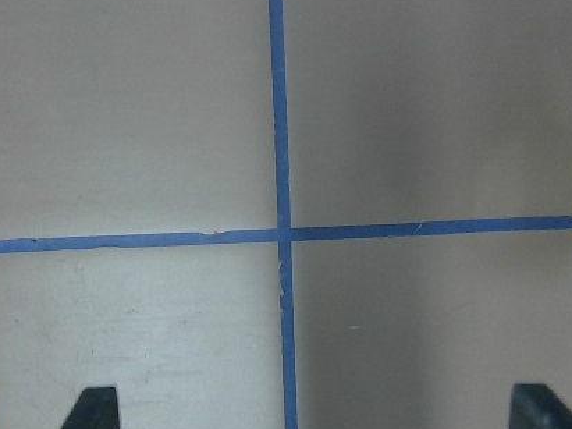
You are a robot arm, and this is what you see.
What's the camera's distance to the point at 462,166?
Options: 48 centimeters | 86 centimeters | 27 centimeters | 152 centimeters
48 centimeters
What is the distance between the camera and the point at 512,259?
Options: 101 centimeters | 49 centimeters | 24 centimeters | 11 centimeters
49 centimeters
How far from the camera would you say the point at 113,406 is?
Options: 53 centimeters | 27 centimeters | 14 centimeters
14 centimeters
